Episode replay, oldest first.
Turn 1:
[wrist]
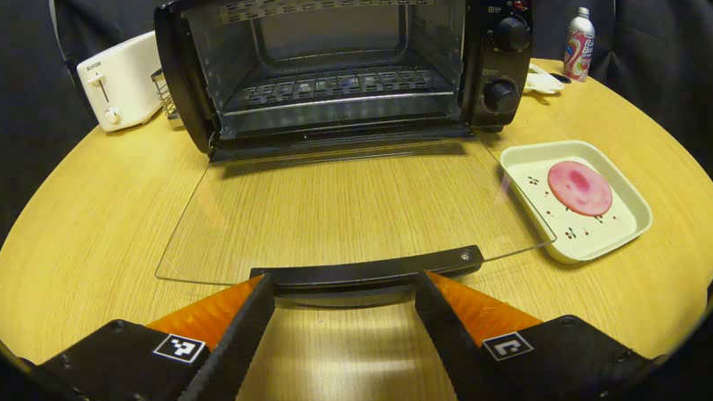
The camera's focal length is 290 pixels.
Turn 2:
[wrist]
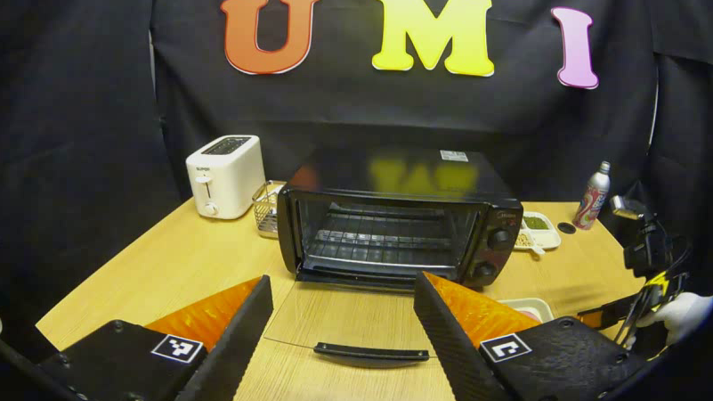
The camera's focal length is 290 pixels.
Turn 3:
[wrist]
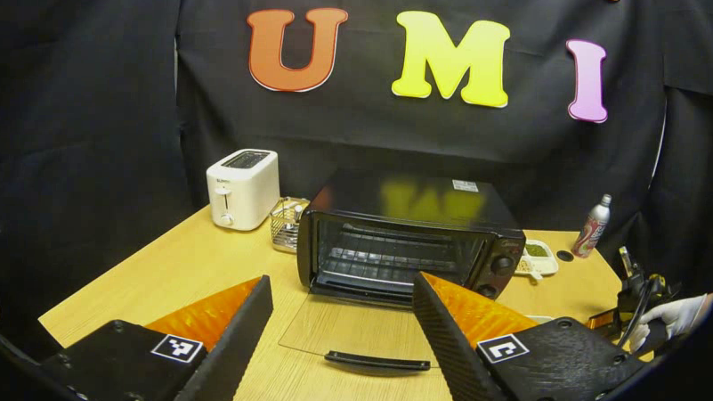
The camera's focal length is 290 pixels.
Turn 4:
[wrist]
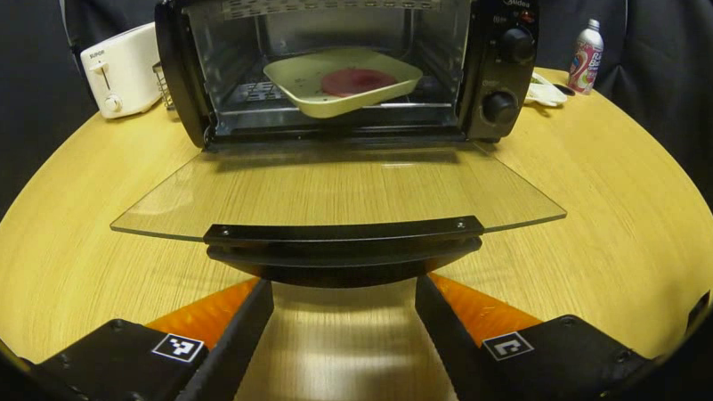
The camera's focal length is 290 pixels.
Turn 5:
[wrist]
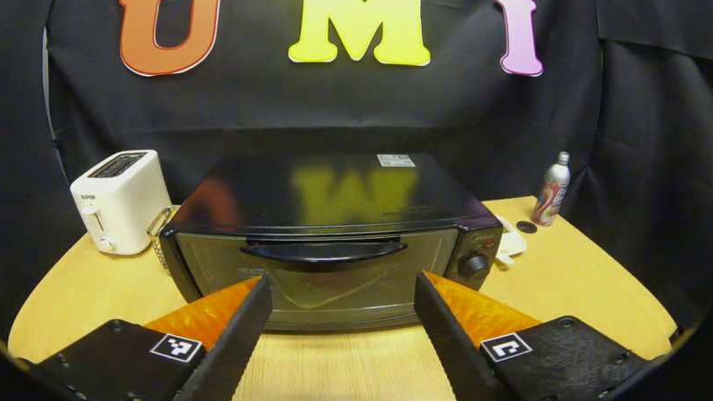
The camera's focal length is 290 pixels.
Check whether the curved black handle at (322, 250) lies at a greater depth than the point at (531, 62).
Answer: No
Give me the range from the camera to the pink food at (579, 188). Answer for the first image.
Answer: 20.2 centimetres
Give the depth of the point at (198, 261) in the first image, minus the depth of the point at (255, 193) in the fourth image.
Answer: -3.8 centimetres
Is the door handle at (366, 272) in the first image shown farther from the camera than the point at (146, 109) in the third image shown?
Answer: No
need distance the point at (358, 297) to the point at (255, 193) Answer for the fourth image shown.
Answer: 12.5 centimetres
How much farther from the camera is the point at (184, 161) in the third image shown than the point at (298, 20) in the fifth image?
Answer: 32.6 centimetres
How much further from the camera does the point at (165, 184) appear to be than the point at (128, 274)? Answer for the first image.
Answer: 7.6 centimetres
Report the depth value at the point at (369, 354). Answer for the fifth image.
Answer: 27.7 centimetres
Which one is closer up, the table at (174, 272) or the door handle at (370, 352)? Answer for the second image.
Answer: The door handle
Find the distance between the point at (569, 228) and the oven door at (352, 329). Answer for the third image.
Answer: 81.2 centimetres
